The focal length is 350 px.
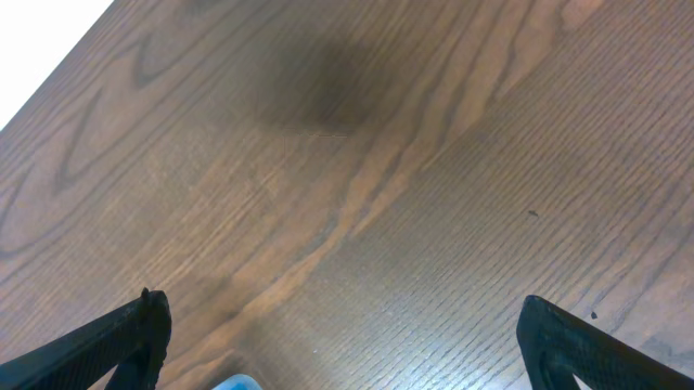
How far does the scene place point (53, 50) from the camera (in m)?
0.35

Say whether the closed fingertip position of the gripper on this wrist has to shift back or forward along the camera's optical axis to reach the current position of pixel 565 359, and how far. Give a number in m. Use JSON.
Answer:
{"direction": "back", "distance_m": 0.018}

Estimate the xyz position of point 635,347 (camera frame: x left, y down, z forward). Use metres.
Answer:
(-0.192, 0.101, 0.229)

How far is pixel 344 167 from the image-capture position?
0.29 meters

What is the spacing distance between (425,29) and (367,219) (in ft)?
0.52

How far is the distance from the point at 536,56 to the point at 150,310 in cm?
28.9

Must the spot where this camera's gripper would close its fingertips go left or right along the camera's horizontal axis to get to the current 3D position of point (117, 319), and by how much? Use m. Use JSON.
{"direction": "left", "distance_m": 0.048}

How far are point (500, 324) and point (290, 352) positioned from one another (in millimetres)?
162

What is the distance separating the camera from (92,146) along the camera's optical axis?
34.8cm

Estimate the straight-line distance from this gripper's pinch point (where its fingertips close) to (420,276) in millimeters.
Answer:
181

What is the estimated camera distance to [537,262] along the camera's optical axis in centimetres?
24.7

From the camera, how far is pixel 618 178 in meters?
0.24

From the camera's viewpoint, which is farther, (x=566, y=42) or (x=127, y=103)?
(x=127, y=103)

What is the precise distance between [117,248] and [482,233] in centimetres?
32.4

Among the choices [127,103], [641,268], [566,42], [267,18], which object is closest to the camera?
[641,268]

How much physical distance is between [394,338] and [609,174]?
0.19 m

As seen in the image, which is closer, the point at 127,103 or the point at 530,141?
the point at 530,141

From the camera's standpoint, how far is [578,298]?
0.784ft

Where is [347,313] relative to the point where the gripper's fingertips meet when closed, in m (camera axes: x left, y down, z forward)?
(-0.003, 0.059, 0.180)

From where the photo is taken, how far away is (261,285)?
0.962 feet

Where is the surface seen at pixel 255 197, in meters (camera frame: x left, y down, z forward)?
(0.076, 0.004, 0.302)

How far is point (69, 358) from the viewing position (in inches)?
2.43

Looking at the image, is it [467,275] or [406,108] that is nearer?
[467,275]

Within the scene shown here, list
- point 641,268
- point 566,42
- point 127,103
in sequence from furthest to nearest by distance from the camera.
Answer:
point 127,103 → point 566,42 → point 641,268

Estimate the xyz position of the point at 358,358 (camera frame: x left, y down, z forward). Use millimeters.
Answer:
(-11, 127, 270)

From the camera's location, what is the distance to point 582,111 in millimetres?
249

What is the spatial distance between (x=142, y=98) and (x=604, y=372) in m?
0.39
